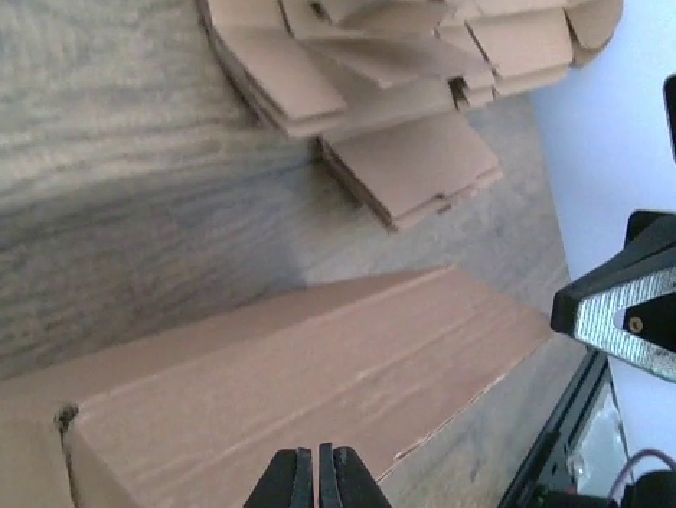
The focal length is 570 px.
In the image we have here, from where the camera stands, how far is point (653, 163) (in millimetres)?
633

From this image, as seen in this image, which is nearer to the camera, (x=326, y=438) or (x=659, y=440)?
(x=326, y=438)

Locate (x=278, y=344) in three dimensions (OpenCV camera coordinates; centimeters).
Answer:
(-1.7, 2.5, 15.8)

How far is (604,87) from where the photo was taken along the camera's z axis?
635 millimetres

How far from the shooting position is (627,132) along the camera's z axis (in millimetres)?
636

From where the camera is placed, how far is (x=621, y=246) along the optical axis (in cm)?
67.7

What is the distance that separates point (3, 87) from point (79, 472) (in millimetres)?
151

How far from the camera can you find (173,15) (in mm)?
262

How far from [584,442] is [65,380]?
604mm

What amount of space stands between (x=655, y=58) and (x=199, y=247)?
56.0cm

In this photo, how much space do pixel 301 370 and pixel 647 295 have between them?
0.129 metres

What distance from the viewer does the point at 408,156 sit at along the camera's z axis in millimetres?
369

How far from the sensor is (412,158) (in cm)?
37.2

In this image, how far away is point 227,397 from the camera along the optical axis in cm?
13.2

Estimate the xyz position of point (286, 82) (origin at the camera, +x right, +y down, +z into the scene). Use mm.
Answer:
(-26, -84, 281)

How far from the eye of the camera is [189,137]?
10.21 inches

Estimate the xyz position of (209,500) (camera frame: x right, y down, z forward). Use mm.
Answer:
(-25, 47, 105)

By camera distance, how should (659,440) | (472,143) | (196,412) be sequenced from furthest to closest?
1. (659,440)
2. (472,143)
3. (196,412)

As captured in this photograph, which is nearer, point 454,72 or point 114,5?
point 114,5

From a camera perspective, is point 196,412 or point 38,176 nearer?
point 196,412

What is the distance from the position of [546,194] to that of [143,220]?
0.506m

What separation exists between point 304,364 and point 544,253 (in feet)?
1.644

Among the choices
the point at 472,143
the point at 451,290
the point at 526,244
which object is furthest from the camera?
the point at 526,244
